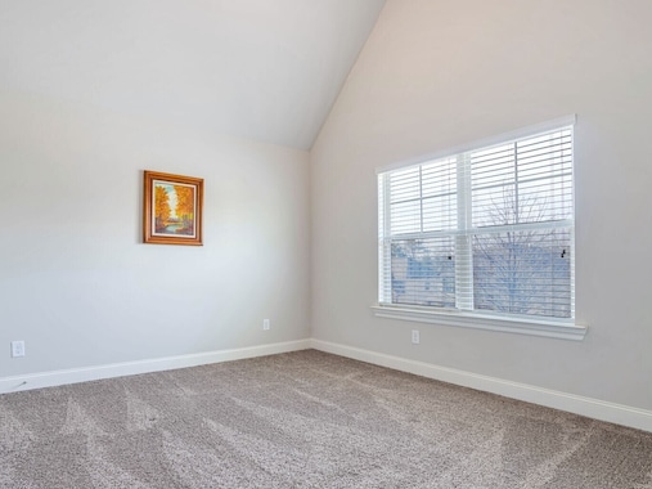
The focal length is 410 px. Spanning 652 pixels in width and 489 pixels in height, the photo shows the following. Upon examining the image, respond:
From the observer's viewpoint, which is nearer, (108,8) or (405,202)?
(108,8)

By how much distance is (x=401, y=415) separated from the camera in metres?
2.75

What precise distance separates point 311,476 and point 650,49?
10.1 ft

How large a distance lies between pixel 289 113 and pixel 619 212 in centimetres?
312

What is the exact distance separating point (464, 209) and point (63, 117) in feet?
11.3

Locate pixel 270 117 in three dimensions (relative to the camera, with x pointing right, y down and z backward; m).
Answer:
(-0.61, -1.37, -4.43)

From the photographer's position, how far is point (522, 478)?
195cm

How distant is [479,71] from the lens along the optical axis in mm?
3406

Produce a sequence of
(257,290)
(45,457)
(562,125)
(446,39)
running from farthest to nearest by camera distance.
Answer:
(257,290) > (446,39) > (562,125) > (45,457)

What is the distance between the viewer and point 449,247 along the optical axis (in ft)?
11.9

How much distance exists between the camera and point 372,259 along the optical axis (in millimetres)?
4206

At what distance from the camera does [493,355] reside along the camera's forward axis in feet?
10.7

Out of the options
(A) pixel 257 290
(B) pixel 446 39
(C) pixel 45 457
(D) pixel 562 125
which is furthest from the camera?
(A) pixel 257 290

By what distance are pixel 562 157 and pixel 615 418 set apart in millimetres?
1712

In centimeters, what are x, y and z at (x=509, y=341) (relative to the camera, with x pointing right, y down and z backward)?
(137, 73, -316)

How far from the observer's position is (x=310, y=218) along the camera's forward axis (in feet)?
16.4

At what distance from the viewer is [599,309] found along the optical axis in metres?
2.75

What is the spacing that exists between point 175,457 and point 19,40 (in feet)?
10.3

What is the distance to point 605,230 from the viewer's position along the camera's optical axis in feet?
9.01

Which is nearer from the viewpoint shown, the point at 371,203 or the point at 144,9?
the point at 144,9

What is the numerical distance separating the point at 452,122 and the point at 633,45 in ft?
4.02

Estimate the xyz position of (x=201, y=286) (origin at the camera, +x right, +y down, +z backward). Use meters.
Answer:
(-1.28, 0.43, -4.09)

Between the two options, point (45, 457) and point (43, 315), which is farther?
point (43, 315)
